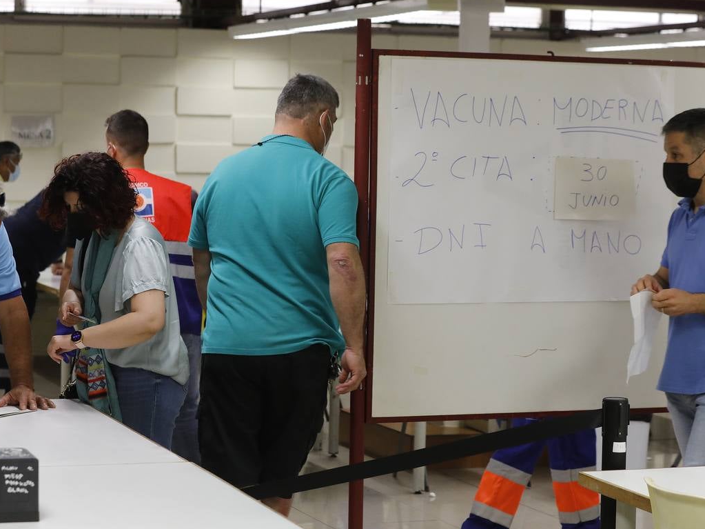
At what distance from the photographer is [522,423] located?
17.8ft

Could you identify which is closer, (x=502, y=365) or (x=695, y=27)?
(x=502, y=365)

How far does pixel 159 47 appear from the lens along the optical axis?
9.27 meters

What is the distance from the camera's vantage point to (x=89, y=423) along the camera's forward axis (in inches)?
124

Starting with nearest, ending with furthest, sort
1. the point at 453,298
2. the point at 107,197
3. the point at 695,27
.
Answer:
1. the point at 107,197
2. the point at 453,298
3. the point at 695,27

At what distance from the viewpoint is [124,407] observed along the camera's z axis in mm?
3426

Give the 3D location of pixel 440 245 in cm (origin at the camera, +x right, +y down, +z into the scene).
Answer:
(29, -6, 382)

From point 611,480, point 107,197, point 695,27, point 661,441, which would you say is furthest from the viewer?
point 695,27

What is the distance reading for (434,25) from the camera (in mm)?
10037

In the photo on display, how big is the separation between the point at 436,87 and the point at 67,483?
190 cm

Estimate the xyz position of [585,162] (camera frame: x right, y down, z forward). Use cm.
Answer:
(79, -35, 397)

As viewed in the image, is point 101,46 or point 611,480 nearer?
point 611,480

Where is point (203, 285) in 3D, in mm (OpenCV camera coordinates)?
(-490, 70, 3811)

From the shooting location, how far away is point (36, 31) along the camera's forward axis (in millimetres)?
8976

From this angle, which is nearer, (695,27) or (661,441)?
(661,441)

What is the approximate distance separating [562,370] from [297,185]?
1.18 meters

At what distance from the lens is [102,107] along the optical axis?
360 inches

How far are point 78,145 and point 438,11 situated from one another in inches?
135

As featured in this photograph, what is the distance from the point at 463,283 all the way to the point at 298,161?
0.73 metres

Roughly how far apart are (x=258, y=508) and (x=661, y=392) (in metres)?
2.25

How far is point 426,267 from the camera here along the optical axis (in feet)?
12.5

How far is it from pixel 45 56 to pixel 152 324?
6.33 m

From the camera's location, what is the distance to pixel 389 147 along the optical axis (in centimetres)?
373
